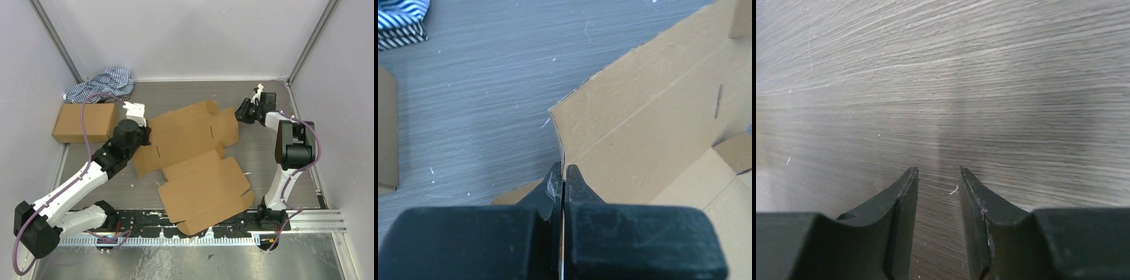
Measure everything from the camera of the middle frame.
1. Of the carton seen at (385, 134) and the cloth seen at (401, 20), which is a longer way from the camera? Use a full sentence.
For the carton seen at (385, 134) versus the cloth seen at (401, 20), the deeper object is the cloth.
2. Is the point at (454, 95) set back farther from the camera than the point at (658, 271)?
yes
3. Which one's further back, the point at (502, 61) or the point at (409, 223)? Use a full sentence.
Depth comparison of the point at (502, 61) and the point at (409, 223): the farther is the point at (502, 61).
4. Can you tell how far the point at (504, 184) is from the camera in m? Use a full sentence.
The depth of the point at (504, 184) is 0.340 m.
